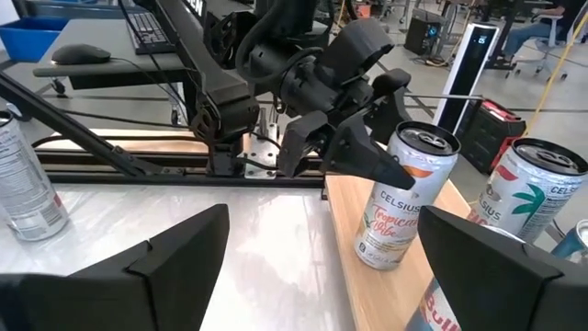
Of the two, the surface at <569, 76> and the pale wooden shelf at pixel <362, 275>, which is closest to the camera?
pale wooden shelf at pixel <362, 275>
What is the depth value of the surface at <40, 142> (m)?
0.519
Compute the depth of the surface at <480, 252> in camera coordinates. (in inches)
3.0
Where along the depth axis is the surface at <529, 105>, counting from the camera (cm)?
287.5
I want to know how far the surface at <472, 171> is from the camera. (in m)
2.104
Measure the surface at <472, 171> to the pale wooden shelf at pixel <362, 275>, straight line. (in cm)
213.8
